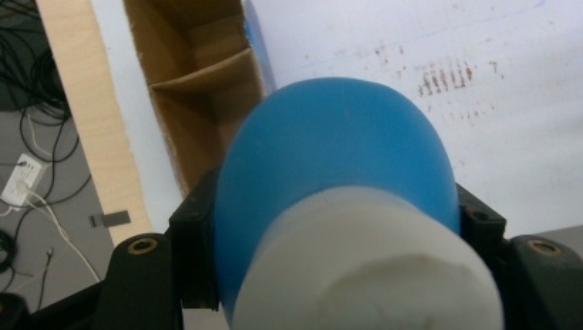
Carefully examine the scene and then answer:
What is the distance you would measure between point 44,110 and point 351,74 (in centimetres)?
123.5

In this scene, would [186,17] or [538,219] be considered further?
[538,219]

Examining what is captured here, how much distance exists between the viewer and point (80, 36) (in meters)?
0.449

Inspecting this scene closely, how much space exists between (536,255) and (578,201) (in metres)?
0.478

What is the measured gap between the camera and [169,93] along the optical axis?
12.00 inches

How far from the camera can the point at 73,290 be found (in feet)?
4.138

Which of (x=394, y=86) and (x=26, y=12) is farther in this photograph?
(x=26, y=12)

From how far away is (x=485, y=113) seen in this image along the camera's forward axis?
0.413 metres

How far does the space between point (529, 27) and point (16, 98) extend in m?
1.498

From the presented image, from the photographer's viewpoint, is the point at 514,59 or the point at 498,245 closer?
the point at 498,245

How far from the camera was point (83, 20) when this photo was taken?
44.5 cm

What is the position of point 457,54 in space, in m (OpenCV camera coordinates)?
(0.219, -0.146, 0.405)

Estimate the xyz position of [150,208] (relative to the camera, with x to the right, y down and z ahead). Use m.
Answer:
(-0.216, 0.066, 0.471)

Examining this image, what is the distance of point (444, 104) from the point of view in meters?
0.415

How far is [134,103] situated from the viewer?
17.59 inches

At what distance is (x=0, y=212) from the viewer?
4.011 ft

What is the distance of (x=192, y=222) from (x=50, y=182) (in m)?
1.427

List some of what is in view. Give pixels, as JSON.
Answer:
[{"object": "white cap", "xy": [374, 278]}]
